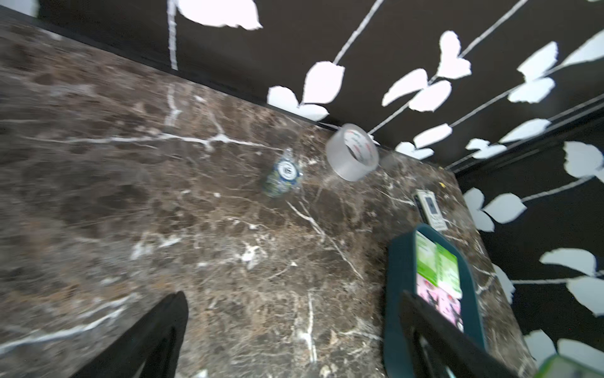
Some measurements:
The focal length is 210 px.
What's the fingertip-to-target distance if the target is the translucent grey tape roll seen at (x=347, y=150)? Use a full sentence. Measured at the fingertips, my distance to the translucent grey tape roll seen at (x=347, y=150) is 0.323 m.
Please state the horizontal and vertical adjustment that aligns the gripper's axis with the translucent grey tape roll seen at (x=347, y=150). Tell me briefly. Go 0.092 m right and 0.036 m down.
